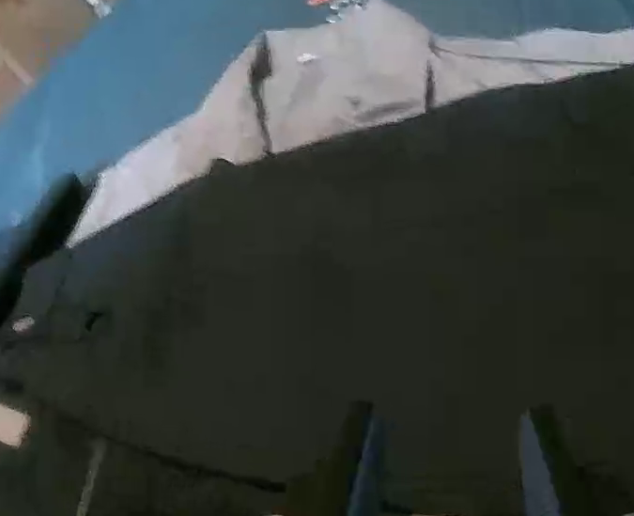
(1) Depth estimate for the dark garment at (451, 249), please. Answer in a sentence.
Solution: The dark garment at (451, 249) sits about 231 mm away.
